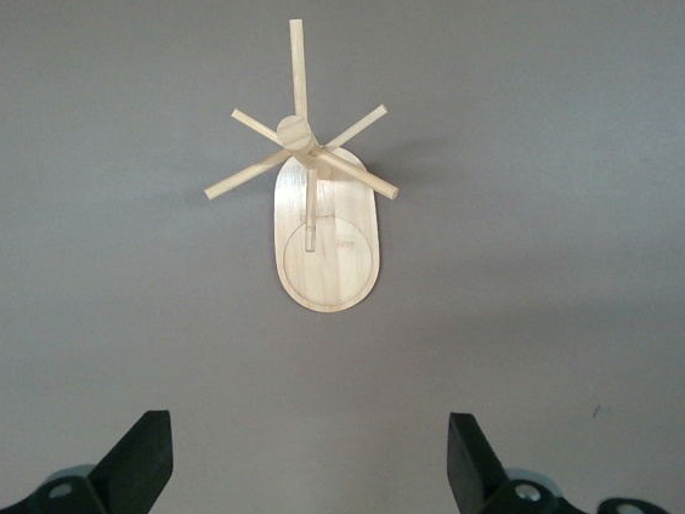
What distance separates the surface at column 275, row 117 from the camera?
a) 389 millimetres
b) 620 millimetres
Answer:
b
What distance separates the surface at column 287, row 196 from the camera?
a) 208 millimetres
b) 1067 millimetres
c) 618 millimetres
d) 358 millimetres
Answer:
c
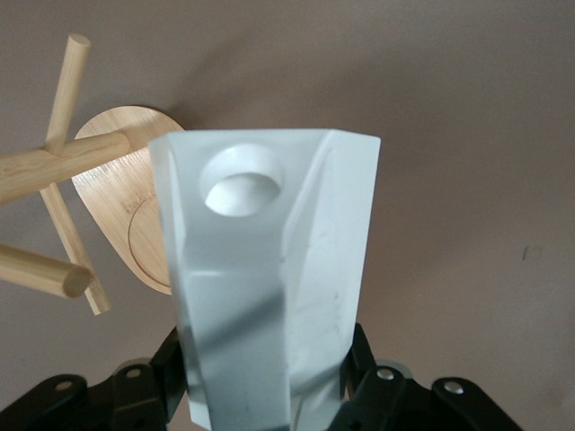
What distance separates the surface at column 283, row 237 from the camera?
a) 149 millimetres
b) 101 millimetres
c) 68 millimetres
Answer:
b
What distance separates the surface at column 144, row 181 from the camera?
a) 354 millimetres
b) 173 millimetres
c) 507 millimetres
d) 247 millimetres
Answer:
a
